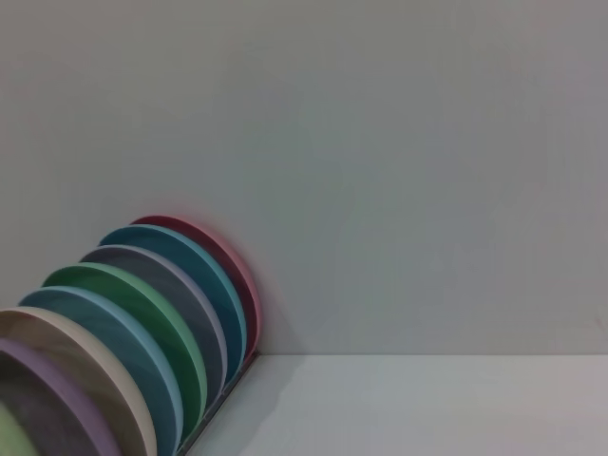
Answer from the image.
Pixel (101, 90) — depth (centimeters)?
I'd say 56.7 centimeters.

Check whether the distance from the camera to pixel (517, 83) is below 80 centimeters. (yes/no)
Yes

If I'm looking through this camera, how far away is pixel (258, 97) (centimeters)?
Pixel (258, 97) sits about 49.8 centimeters away.

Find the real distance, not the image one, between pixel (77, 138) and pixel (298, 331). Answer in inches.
Approximately 12.1 inches.

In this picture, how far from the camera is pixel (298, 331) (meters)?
Looks like 0.611 meters.

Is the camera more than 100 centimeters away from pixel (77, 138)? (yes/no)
No

